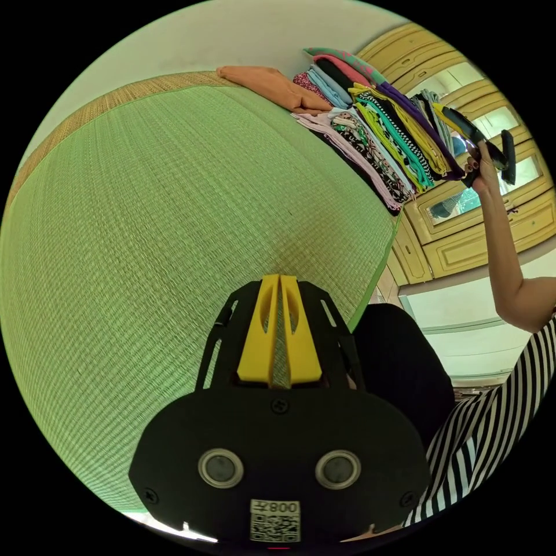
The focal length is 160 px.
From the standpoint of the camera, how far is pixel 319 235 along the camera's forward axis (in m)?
0.247

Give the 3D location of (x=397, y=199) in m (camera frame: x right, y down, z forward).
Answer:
(0.365, -0.261, 0.391)

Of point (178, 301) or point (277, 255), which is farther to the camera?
point (277, 255)

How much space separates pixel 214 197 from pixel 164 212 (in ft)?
0.214

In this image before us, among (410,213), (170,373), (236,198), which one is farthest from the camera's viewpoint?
(410,213)

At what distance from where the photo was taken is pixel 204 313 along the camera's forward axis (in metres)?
0.151

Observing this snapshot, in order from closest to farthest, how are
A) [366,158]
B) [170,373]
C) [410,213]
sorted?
[170,373] < [366,158] < [410,213]

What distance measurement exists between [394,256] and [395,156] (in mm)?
1328

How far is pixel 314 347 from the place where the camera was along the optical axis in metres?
0.073

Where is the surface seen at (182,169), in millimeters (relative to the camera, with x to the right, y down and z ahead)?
(-137, -158, 169)

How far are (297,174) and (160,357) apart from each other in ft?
1.116

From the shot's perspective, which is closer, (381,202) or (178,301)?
(178,301)

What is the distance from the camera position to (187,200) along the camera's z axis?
0.543 feet

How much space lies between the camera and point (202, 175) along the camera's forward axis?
180 mm

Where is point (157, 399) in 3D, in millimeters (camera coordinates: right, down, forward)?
(-121, 114, 107)

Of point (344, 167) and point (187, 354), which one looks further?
point (344, 167)

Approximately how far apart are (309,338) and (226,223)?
0.164 meters

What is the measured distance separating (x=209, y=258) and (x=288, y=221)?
0.399 feet

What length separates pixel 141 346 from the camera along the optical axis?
11.5cm

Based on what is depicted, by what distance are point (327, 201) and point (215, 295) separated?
0.844 ft

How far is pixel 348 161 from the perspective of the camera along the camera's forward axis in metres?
0.392

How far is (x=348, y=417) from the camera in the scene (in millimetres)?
42

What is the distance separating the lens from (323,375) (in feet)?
0.205
